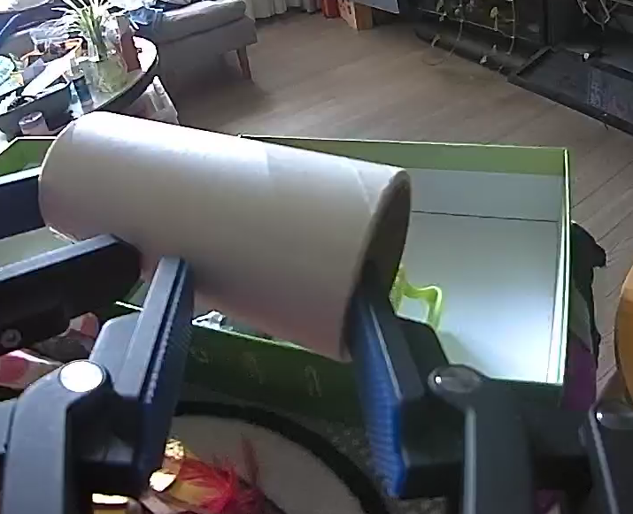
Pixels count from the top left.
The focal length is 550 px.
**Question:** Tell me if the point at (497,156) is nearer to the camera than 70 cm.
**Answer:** Yes.

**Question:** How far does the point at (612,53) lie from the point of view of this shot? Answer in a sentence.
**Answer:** Along the camera's viewing axis, the point at (612,53) is 129.4 cm out.

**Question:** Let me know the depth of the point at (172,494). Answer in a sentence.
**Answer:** From where the picture was taken, the point at (172,494) is about 23.0 cm away.

